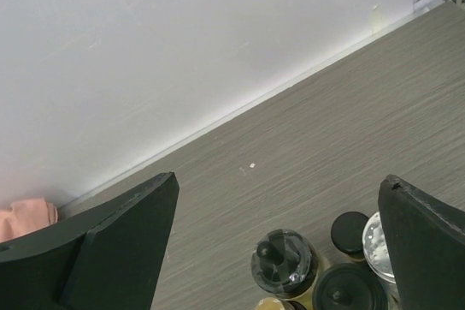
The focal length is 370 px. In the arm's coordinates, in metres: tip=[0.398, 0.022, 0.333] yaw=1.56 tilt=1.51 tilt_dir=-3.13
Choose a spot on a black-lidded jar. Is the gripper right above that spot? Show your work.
Black-lidded jar: at (348, 225)
Spot straight below the gripper: (374, 295)
Offset right in the picture ≈ -0.016 m
Offset up in the picture ≈ 0.065 m
Picture right, in the arm's axes = (cos(yaw), sin(yaw)) = (cos(1.56), sin(1.56)) = (0.011, 1.000)
Picture up, in the arm's axes = (-sin(yaw), cos(yaw)) = (-1.000, 0.011)
Move = offset right · picture right + offset up · picture up = -0.016 · (0.011, 1.000) + 0.065 · (-1.000, 0.011) = (-0.065, -0.015) m
Target = tip + move = (0.398, 0.022) + (-0.065, -0.015) = (0.333, 0.007) m
Length of the move = √((-0.065)² + (-0.015)²) = 0.067 m
Lined up (within 0.02 m)? 0.067 ≥ 0.02, so no
